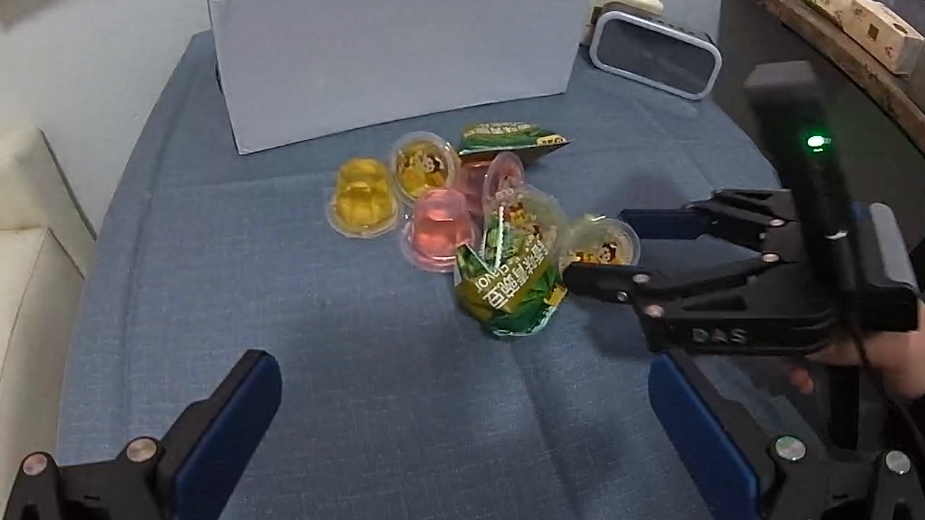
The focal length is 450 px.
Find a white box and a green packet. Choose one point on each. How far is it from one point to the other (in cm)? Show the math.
White box: at (339, 27), depth ≈ 25.2 cm
Green packet: at (530, 142), depth ≈ 27.0 cm
Offset across the image ≈ 13.9 cm
Depth offset = 27.0 - 25.2 = 1.8 cm
Straight-line distance = √(offset across the image² + depth offset²) = √(13.9² + 1.8²) = 14.0 cm
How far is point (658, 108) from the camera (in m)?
0.400
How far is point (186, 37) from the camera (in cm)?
49.8
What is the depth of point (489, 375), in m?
0.203
